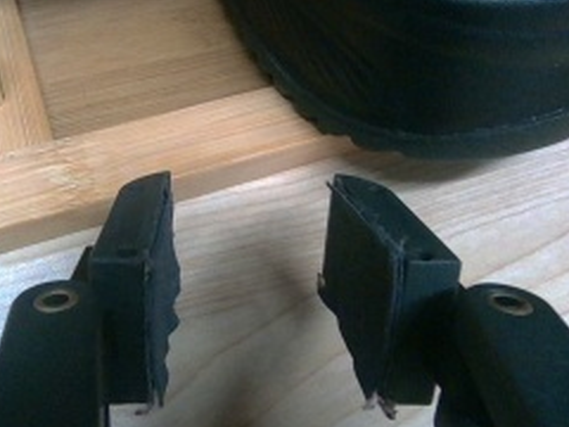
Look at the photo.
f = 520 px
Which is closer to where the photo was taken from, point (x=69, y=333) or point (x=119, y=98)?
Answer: point (x=69, y=333)
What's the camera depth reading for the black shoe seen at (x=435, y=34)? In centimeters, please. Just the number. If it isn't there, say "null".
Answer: 9.7
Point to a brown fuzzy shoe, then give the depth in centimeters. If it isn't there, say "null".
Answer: null
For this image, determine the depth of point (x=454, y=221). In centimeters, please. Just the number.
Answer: 13.4
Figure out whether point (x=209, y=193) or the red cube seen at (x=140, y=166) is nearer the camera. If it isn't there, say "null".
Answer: null
